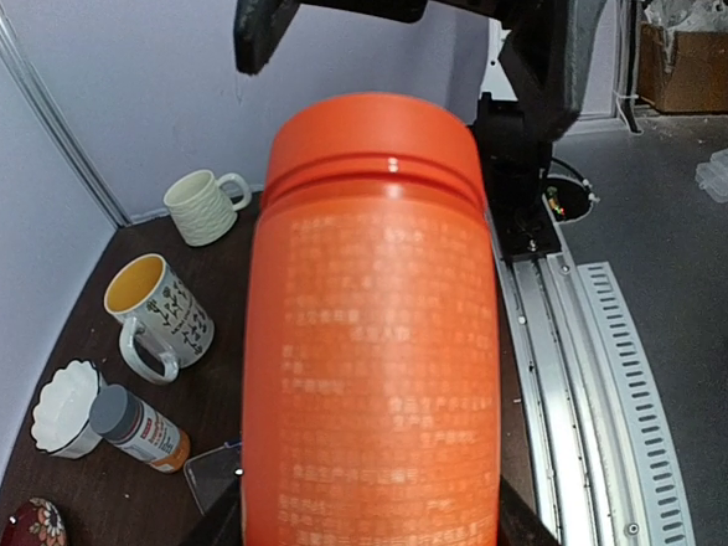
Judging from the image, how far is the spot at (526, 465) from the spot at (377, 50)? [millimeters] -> 580 mm
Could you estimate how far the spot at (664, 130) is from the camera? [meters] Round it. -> 0.55 m
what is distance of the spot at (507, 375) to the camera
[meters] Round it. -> 0.37 m
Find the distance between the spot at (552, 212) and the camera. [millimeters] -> 485 mm
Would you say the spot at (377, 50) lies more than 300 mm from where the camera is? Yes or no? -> Yes
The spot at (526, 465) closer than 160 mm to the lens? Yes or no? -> No
